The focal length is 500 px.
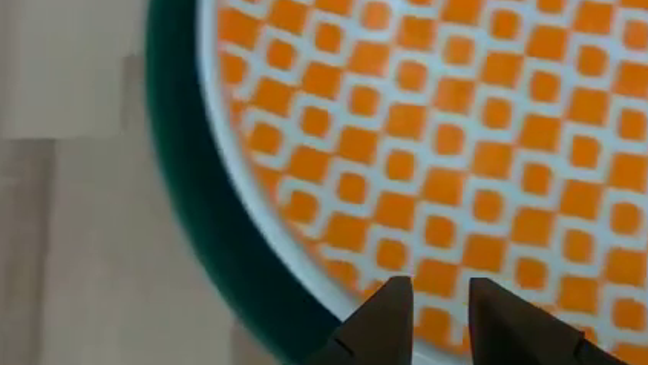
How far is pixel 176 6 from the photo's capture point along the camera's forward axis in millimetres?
157

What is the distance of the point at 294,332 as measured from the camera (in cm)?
13.6

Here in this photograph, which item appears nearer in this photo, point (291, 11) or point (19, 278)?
point (291, 11)

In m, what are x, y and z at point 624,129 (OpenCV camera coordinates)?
(0.089, -0.016, 0.137)

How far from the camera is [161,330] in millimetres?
179

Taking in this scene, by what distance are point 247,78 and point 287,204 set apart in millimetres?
39

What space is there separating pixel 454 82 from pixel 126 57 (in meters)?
0.12

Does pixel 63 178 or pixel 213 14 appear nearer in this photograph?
pixel 213 14

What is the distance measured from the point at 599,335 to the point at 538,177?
0.05 metres

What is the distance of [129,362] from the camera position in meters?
0.18

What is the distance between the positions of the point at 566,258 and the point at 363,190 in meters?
0.06

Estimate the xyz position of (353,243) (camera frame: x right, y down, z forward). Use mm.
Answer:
(8, 17, 139)

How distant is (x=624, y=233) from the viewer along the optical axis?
0.431 ft

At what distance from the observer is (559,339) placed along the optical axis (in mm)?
68

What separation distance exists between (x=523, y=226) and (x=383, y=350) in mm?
85

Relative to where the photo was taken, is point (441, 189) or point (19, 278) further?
point (19, 278)

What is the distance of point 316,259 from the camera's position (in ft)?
0.45

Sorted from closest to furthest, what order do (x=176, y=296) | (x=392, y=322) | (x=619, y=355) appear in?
1. (x=392, y=322)
2. (x=619, y=355)
3. (x=176, y=296)

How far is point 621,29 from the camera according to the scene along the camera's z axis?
0.469ft

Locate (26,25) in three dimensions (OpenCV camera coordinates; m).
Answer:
(-0.112, -0.060, 0.211)

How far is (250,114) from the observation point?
0.483 ft

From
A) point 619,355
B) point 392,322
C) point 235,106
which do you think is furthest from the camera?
point 235,106

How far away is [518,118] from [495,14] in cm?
3.4
